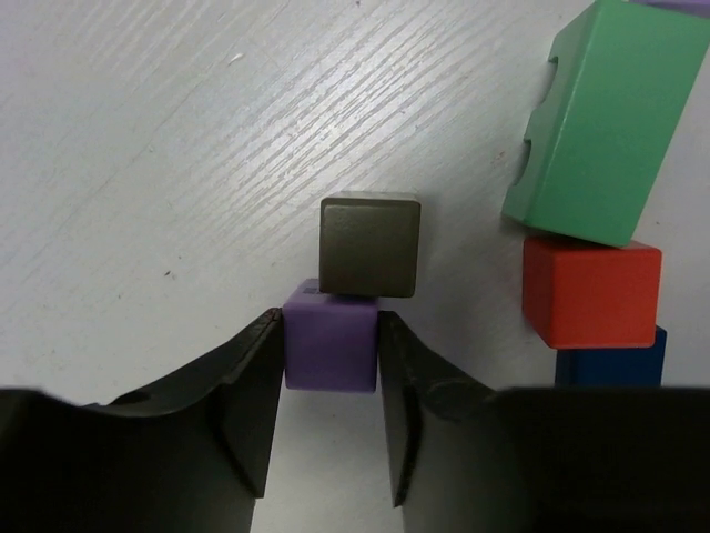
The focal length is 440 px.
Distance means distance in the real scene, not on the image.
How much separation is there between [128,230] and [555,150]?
0.15m

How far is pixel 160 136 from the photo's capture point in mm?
157

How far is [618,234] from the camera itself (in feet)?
0.39

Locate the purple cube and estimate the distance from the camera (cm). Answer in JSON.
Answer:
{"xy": [330, 353], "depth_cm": 13.7}

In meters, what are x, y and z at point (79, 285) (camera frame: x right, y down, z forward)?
(-0.109, 0.006, 0.175)

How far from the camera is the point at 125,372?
0.599 ft

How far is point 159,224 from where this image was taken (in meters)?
0.17

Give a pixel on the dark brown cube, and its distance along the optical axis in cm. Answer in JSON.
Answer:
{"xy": [372, 248], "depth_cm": 12.8}

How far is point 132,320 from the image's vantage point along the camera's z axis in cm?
17.6

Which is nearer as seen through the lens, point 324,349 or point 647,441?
point 647,441

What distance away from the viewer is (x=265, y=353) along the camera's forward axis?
115 mm

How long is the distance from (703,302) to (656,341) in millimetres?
28

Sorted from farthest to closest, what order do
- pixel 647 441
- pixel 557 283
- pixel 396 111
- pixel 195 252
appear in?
1. pixel 195 252
2. pixel 396 111
3. pixel 557 283
4. pixel 647 441

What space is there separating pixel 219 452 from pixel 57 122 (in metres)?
0.15

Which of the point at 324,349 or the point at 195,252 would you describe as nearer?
the point at 324,349

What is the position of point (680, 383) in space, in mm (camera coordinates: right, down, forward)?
(121, 41, 156)

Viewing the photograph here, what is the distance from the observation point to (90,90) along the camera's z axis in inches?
6.15

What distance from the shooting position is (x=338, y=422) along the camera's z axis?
17.6 cm
